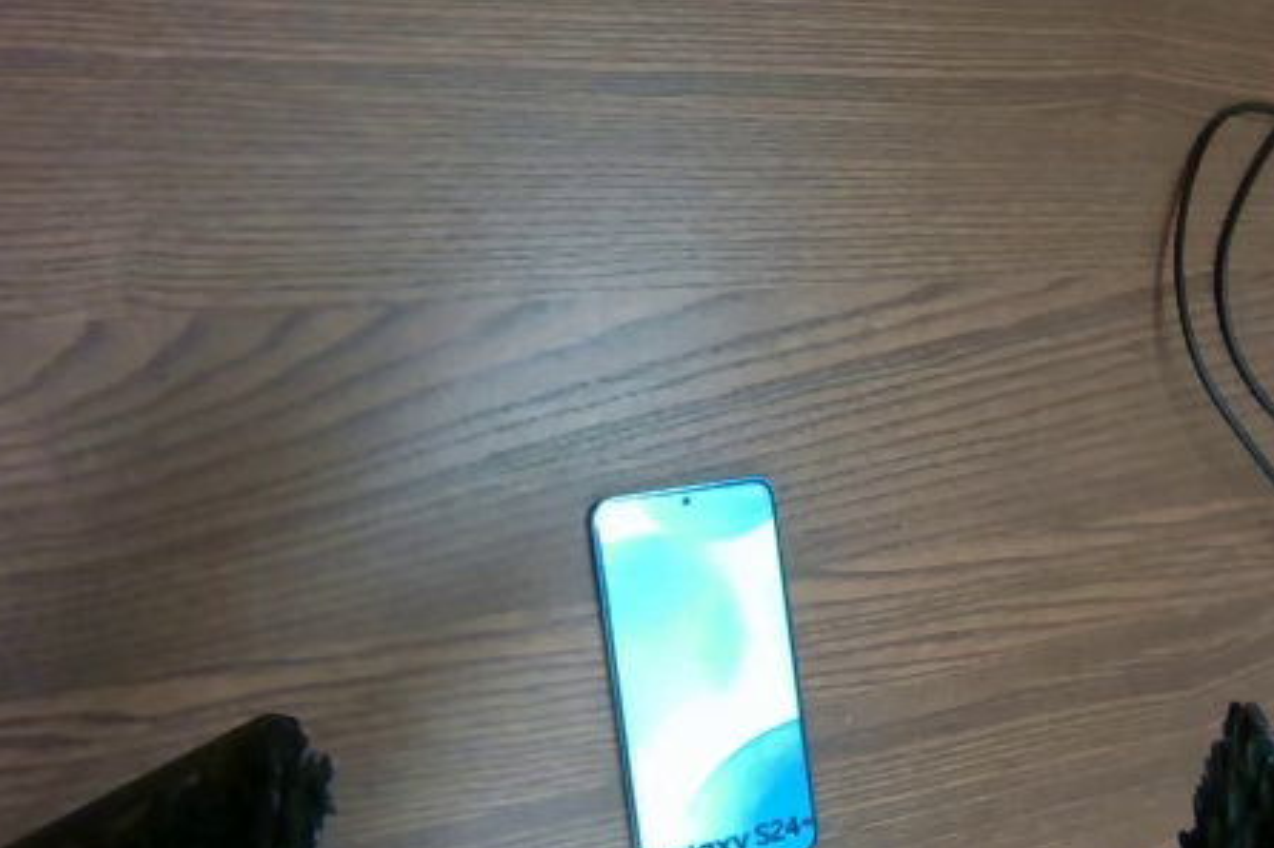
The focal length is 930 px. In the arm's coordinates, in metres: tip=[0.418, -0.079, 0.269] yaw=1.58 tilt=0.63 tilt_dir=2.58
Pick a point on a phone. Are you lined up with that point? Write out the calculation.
Phone: pixel (689, 541)
Going straight down, the gripper lands at: (506, 571)
Gap right in the image ~ 0.069 m
Gap up in the image ~ 0.011 m
Image right, in the arm's axes = (cos(yaw), sin(yaw)) = (cos(1.58), sin(1.58)) = (-0.009, 1.000)
Image up, in the arm's axes = (-sin(yaw), cos(yaw)) = (-1.000, -0.009)
Move = gap right * image right + gap up * image up = 0.069 * (-0.009, 1.000) + 0.011 * (-1.000, -0.009) = (-0.012, 0.069) m
Target = tip + move = (0.418, -0.079) + (-0.012, 0.069) = (0.406, -0.010) m
Length of the move = sqrt((-0.012)**2 + 0.069**2) = 0.070 m
Lined up (within 0.02 m)? 0.070 >= 0.02, so no
